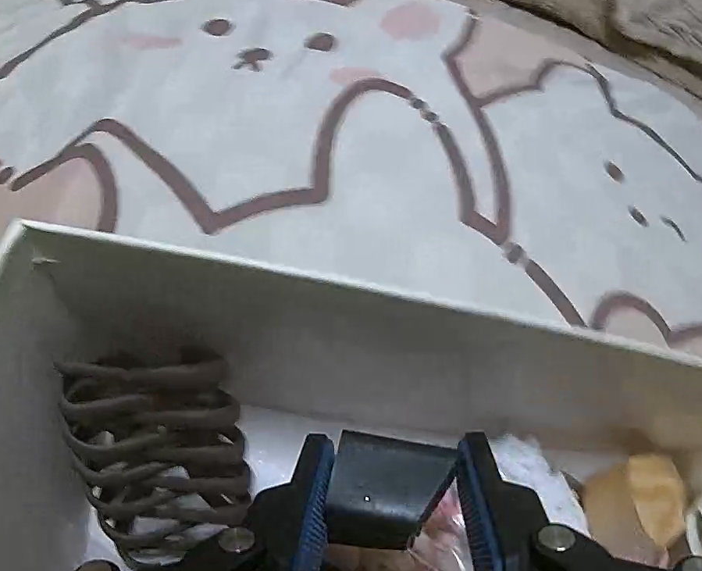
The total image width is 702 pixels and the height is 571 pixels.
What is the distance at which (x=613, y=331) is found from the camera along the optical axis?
0.881 ft

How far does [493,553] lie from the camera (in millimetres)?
70

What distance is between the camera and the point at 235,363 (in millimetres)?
147

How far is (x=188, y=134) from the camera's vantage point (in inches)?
10.87

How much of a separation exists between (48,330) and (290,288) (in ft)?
0.251

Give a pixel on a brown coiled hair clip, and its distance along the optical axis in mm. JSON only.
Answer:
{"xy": [155, 447], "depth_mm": 136}

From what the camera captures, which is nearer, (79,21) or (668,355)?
(668,355)

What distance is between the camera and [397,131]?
1.008ft

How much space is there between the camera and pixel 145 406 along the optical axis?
12.8 cm

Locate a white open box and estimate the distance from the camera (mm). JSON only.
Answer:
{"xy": [382, 322], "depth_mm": 120}

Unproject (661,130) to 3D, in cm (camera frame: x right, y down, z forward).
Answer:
(30.8, -16.5, 39.5)

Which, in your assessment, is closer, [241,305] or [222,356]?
[241,305]

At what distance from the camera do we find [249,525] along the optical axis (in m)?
0.082

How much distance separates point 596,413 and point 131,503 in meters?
0.173

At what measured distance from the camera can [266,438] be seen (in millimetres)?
193

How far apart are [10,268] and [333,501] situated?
3.84 inches

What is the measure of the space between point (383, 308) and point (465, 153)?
229 millimetres

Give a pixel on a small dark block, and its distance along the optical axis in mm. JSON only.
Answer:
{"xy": [388, 485], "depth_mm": 104}

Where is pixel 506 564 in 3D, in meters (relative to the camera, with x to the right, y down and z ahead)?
(0.025, 0.045, 0.066)
